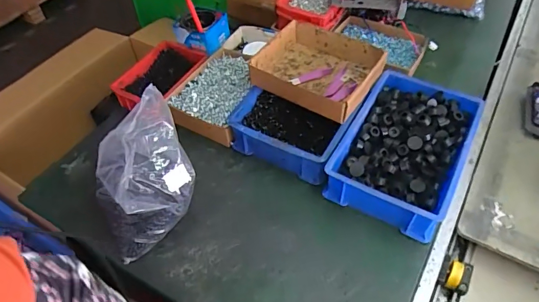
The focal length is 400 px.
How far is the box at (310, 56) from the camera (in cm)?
79.0
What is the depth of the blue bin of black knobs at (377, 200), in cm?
73.7
